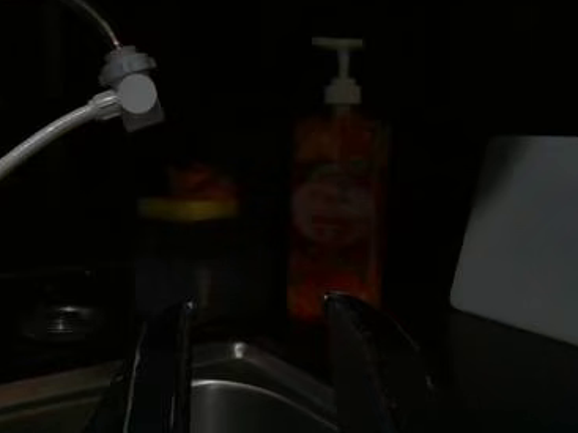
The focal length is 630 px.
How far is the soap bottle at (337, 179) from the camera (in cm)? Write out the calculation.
Actual size ~ 8.4 cm
Endpoints: (294, 178), (382, 182)
Size in pixels = sqrt((382 - 294)**2 + (182 - 178)**2) = 88 px
Distance from the camera = focal length * actual size / size in pixels = 630 * 8.4 / 88 = 60.1 cm
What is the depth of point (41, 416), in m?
0.520
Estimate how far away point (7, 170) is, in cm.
43.6
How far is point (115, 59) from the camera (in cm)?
47.3
